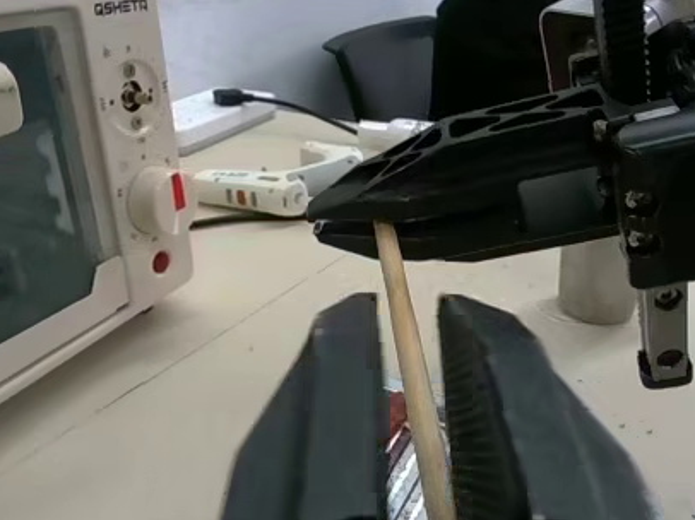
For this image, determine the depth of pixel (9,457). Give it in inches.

About 11.8 in.

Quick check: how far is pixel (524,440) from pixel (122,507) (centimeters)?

About 25.0 cm.

